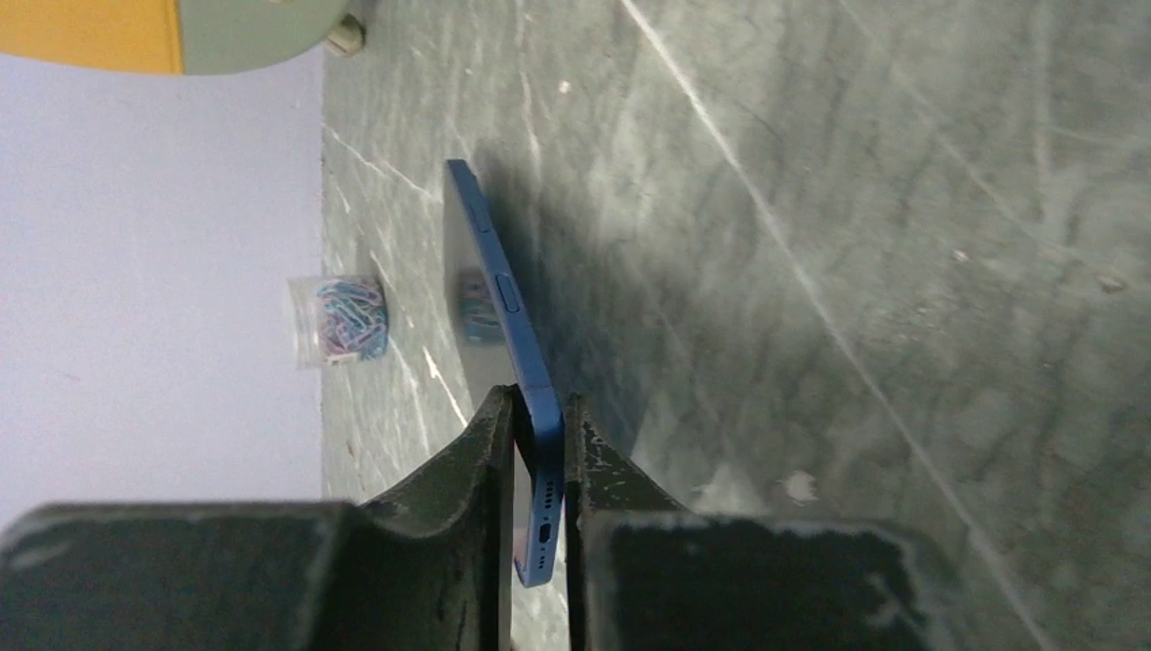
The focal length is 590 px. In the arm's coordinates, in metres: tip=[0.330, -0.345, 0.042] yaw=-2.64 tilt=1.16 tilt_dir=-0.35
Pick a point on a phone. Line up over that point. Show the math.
Phone: at (492, 271)
Going straight down, the gripper lands at: (635, 385)
Error right in the image: about -0.027 m
Error up in the image: about 0.031 m
Image right, in the arm's axes = (cos(yaw), sin(yaw)) = (cos(-2.64), sin(-2.64)) = (-0.877, -0.481)
Image up, in the arm's axes = (-sin(yaw), cos(yaw)) = (0.481, -0.877)
Move = error right * image right + error up * image up = -0.027 * (-0.877, -0.481) + 0.031 * (0.481, -0.877) = (0.039, -0.014) m
Goal = tip + move = (0.330, -0.345) + (0.039, -0.014) = (0.369, -0.359) m
Distance to move = sqrt(0.039^2 + (-0.014)^2) = 0.041 m
Lined up already (within 0.02 m)? 0.041 >= 0.02, so no
